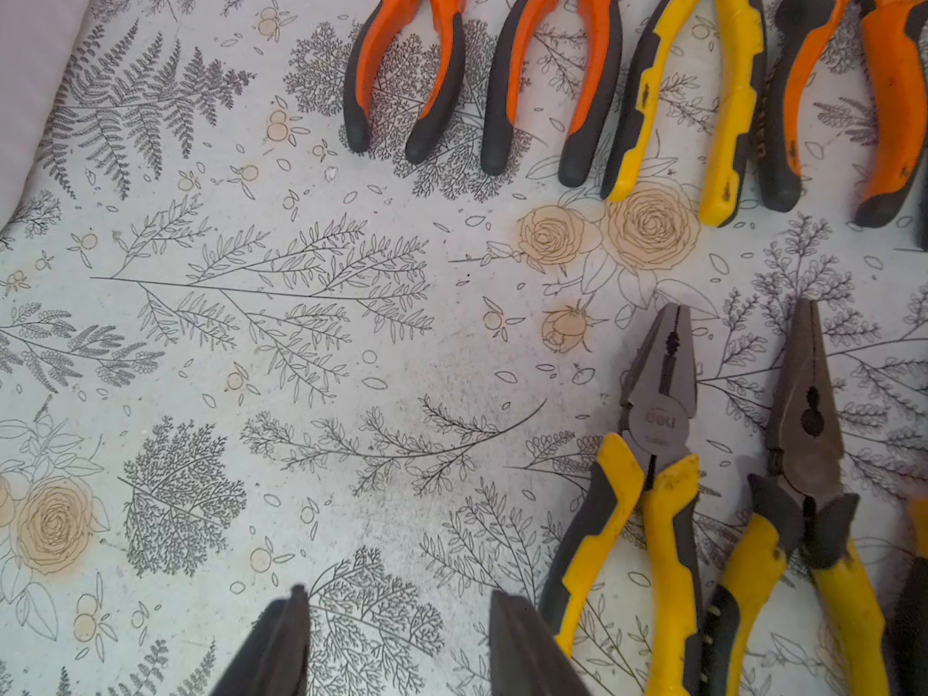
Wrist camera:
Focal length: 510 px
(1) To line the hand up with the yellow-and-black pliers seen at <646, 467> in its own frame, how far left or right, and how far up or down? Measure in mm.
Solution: right: 91, then down: 32
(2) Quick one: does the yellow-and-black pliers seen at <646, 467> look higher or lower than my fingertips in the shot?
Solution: higher
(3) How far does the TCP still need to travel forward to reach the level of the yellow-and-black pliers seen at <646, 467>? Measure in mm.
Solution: 84
